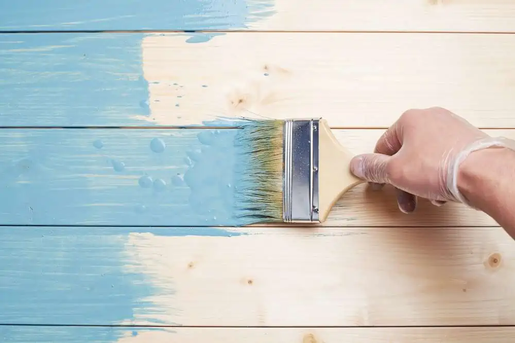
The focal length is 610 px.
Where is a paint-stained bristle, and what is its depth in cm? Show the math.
Position in the image: (260, 170)
Edge pixels: (260, 121), (260, 220)
Span in the image = 220 - 121 = 99 px
Real span ≈ 10.2 cm
Depth = focal length × real span / span in the image = 610 × 10.2 / 99 = 62.8 cm
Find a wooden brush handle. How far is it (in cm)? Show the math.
Position in the image: (332, 170)
Edge pixels: (324, 220), (326, 121)
Span in the image = √((326 - 324)² + (220 - 121)²) = 99 px
Real span ≈ 9.9 cm
Depth = focal length × real span / span in the image = 610 × 9.9 / 99 = 61.0 cm
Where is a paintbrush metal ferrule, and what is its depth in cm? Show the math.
Position in the image: (300, 170)
Edge pixels: (300, 222), (301, 119)
Span in the image = √((301 - 300)² + (222 - 119)²) = 103 px
Real span ≈ 10.2 cm
Depth = focal length × real span / span in the image = 610 × 10.2 / 103 = 60.4 cm
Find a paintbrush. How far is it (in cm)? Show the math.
Position in the image: (290, 170)
Edge pixels: (237, 167), (363, 181)
Span in the image = √((363 - 237)² + (181 - 167)²) = 127 px
Real span ≈ 12.5 cm
Depth = focal length × real span / span in the image = 610 × 12.5 / 127 = 60.0 cm
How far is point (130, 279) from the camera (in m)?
0.632
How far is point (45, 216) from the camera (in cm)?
63.8
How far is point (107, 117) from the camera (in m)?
0.646
